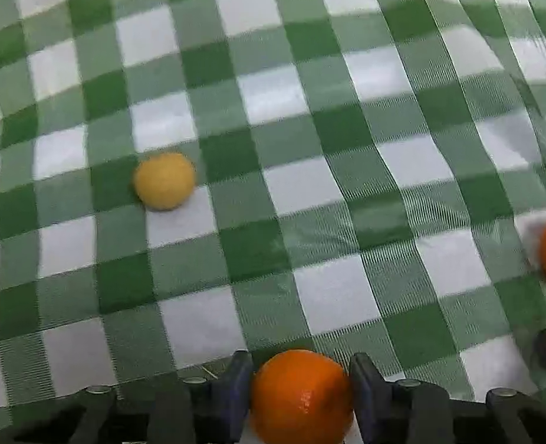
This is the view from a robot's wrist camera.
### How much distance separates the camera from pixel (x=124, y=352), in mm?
Around 181 millimeters

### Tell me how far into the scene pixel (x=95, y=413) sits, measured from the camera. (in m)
Around 0.081 meters

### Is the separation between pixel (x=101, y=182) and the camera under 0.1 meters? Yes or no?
No

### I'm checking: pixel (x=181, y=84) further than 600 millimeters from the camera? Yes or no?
No

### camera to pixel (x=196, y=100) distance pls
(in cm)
Around 23.4 centimeters

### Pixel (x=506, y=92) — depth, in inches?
Around 8.7 inches

